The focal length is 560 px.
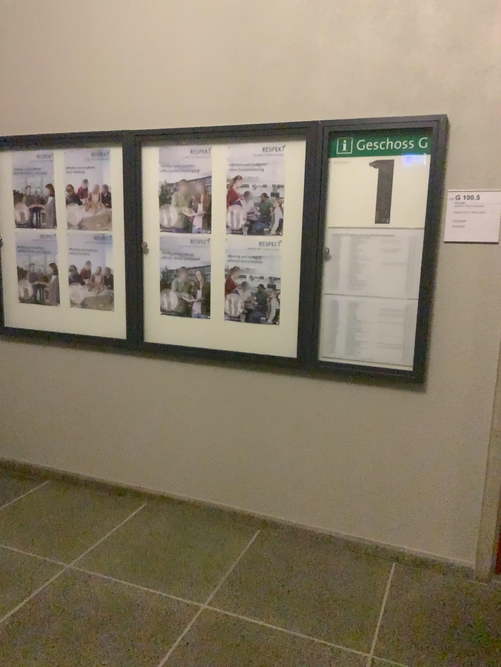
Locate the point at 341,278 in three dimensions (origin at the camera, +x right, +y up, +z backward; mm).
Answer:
(424, 218, -2562)

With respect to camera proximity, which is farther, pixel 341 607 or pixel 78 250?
pixel 78 250

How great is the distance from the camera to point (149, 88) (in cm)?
278

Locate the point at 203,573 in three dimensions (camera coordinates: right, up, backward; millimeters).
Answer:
(-203, -1092, -2461)

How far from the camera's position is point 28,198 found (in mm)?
3176

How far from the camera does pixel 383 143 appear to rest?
240 cm

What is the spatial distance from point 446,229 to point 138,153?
5.06 ft

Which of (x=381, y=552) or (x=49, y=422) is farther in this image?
(x=49, y=422)

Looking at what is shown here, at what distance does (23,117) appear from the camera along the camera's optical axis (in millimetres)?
3115

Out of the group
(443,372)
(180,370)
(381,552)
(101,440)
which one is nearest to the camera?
(443,372)

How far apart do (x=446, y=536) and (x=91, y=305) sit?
7.10 feet

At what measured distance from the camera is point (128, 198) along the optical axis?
114 inches

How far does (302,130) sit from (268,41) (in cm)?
44

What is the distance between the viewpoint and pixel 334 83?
8.02 feet

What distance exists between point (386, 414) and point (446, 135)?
124cm

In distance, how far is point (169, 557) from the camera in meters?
2.57

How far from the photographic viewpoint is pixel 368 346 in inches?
101

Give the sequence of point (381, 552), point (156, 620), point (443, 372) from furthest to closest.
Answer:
point (381, 552), point (443, 372), point (156, 620)

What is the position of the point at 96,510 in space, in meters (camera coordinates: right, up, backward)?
(-0.82, -0.99, -2.97)

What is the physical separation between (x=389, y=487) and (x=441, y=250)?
1.12m

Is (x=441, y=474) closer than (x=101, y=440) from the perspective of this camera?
Yes

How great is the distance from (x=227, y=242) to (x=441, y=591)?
72.7 inches

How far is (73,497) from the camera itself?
122 inches
